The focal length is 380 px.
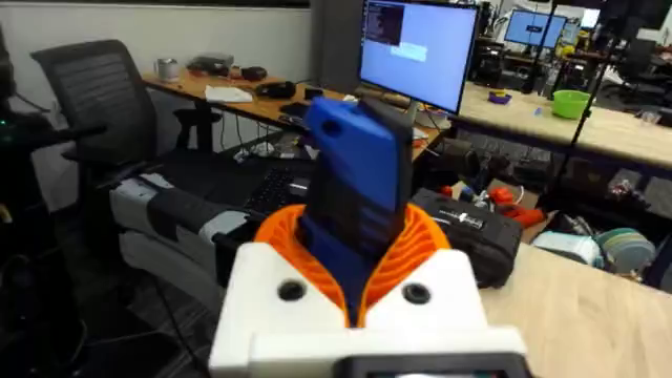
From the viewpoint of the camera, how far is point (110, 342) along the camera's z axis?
1433 mm

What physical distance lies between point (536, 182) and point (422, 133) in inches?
53.35

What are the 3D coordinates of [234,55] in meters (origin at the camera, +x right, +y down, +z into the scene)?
(-0.763, -0.923, 2.765)

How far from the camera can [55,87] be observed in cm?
147.4

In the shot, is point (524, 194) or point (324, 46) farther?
point (324, 46)

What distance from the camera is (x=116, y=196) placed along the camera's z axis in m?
0.467

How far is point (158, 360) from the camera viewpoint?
139.5 centimetres

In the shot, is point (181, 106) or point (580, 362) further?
point (181, 106)

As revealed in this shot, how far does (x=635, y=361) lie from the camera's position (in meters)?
0.569

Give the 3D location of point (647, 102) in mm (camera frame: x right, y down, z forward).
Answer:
(4201, -1108, 5254)

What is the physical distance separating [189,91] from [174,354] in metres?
1.203

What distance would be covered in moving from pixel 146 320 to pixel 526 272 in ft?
4.733

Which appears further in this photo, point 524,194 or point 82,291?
point 82,291

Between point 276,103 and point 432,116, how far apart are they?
0.751 m

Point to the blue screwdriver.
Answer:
(357, 180)

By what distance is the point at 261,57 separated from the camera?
3.020 meters

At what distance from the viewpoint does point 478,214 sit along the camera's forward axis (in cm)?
77.7

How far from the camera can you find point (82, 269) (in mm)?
1743
